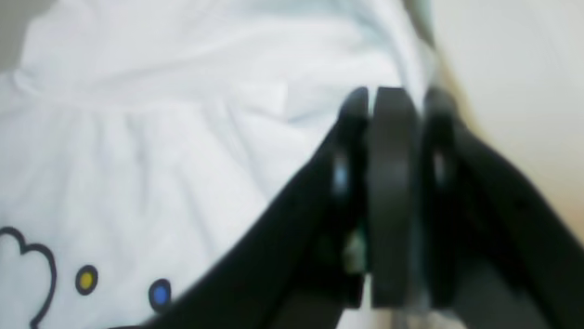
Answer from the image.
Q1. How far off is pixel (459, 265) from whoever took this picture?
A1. 89 mm

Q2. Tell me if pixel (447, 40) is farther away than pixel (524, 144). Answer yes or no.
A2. yes

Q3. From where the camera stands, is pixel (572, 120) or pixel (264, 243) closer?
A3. pixel (264, 243)

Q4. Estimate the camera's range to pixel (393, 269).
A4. 91 mm

